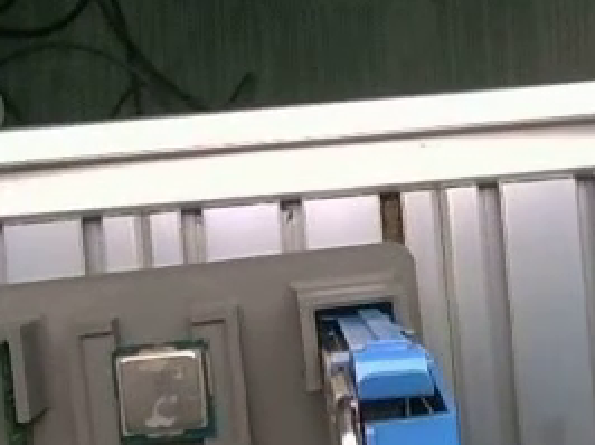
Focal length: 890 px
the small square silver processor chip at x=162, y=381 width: 35 millimetres.
